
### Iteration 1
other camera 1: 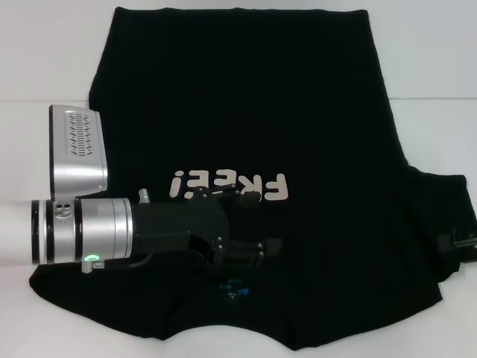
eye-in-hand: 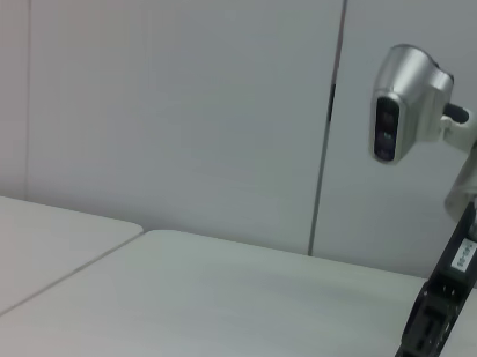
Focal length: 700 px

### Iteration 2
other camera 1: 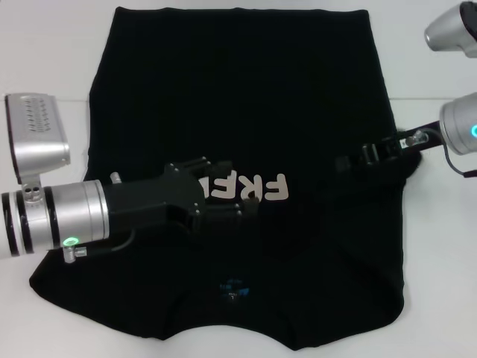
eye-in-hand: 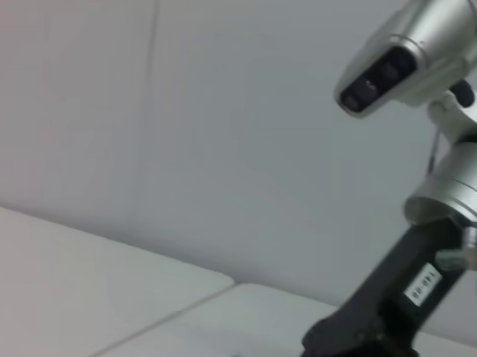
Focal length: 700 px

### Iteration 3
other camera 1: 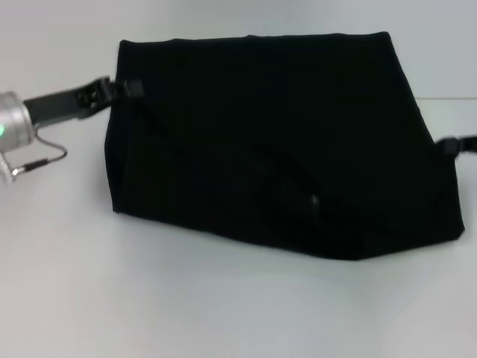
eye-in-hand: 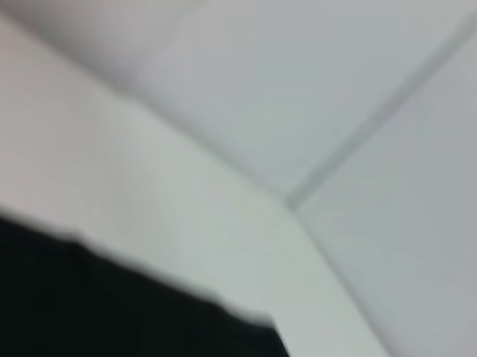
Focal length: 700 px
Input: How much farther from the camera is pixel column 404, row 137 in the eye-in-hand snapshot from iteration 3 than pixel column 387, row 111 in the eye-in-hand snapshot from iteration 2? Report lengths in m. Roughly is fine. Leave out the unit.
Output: 0.35
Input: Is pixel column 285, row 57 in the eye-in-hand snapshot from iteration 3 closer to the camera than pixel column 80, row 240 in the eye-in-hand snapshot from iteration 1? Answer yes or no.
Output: No
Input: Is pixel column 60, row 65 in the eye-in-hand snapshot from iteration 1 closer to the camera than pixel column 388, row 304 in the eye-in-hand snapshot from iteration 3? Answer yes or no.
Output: Yes
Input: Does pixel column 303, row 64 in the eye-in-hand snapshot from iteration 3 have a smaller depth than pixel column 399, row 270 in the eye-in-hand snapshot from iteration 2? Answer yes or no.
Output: No
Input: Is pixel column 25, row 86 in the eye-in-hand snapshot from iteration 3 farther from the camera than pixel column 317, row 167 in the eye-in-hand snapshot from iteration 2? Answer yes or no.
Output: No
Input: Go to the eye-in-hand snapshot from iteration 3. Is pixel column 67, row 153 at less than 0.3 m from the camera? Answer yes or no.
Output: No
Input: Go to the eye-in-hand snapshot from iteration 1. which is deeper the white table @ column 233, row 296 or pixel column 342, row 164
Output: pixel column 342, row 164
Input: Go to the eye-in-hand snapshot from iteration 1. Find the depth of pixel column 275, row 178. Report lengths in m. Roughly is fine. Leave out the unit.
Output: 0.83
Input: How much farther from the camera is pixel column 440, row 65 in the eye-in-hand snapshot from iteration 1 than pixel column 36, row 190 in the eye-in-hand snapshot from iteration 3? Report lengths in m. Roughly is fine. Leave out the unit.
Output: 0.18
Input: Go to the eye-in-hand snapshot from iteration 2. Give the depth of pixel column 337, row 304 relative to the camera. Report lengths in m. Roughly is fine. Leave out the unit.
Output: 0.86
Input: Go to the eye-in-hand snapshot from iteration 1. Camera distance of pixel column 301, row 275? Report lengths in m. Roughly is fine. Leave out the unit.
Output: 0.75
